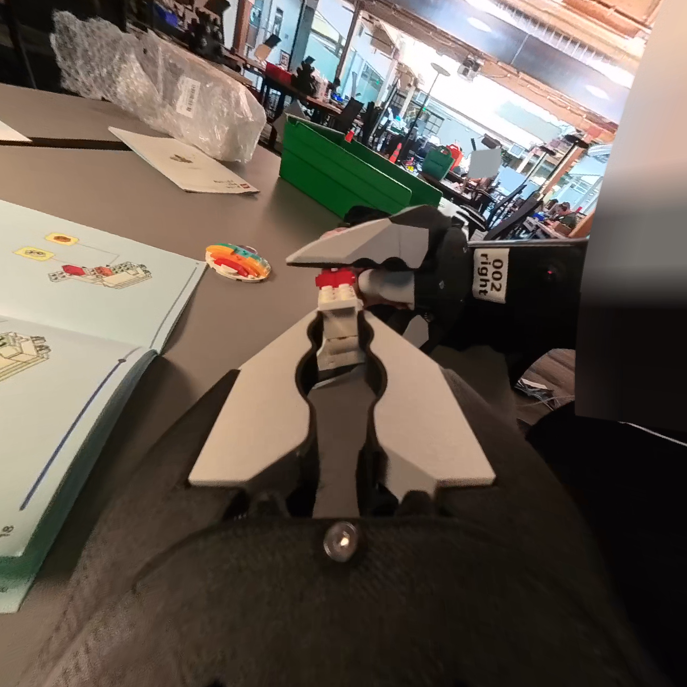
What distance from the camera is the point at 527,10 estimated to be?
12.192ft

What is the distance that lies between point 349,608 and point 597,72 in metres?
6.367

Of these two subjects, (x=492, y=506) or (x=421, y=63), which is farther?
(x=421, y=63)

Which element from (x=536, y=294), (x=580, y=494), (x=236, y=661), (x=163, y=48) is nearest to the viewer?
(x=236, y=661)

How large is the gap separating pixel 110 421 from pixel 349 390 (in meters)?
0.152

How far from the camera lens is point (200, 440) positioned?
0.237 feet

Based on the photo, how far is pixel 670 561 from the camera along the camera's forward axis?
170mm

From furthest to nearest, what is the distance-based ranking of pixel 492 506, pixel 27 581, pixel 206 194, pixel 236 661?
pixel 206 194, pixel 27 581, pixel 492 506, pixel 236 661

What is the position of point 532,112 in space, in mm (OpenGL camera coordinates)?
(3164, 3860, -4831)

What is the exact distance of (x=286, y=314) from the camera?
277 millimetres

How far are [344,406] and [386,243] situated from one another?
0.123 metres

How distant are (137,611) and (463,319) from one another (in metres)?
0.335

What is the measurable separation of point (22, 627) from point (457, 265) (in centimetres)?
27.1

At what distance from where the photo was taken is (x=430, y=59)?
490.2 centimetres

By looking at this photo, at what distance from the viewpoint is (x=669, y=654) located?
0.155m

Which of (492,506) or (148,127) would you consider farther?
(148,127)

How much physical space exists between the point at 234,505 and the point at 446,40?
7.013 metres

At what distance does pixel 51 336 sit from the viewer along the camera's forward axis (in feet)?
0.474

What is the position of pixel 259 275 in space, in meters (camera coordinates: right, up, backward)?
(-0.085, 0.070, -0.299)

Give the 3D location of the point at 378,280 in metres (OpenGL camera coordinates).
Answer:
(0.025, 0.045, -0.208)

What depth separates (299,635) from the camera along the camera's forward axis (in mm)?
41

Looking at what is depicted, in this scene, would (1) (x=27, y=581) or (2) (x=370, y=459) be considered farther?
(2) (x=370, y=459)

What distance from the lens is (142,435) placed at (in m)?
0.154
